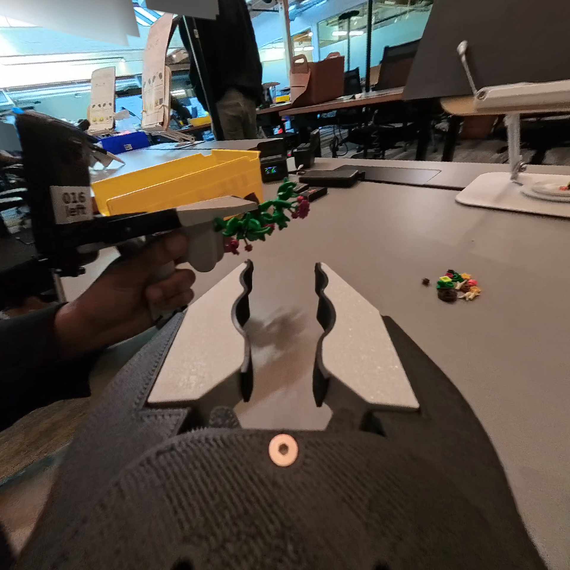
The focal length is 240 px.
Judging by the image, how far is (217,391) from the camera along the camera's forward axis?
0.066m

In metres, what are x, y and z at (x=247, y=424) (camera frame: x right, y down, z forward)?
(-0.027, 0.100, 0.172)

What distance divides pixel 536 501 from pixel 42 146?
37.9cm

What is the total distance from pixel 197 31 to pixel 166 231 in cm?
162.6

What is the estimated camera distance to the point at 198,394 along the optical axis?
0.211ft

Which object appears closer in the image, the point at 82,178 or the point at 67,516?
the point at 67,516

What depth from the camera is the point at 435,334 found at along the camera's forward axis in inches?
8.08

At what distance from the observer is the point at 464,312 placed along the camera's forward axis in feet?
0.718

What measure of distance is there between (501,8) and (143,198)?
53.6cm

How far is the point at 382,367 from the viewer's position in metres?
0.072

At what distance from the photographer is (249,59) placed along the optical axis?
1354mm

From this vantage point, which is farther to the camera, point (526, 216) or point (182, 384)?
point (526, 216)

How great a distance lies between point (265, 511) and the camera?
4.2 cm

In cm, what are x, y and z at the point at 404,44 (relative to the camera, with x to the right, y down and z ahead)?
(97.0, -195.4, 194.2)

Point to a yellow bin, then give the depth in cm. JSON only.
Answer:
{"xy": [185, 188], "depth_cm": 40.3}

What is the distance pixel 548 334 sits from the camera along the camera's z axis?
0.189 metres

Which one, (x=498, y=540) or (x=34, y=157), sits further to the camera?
(x=34, y=157)

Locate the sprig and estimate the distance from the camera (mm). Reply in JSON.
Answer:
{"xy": [262, 222], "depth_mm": 214}

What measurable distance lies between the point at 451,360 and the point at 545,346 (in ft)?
0.233
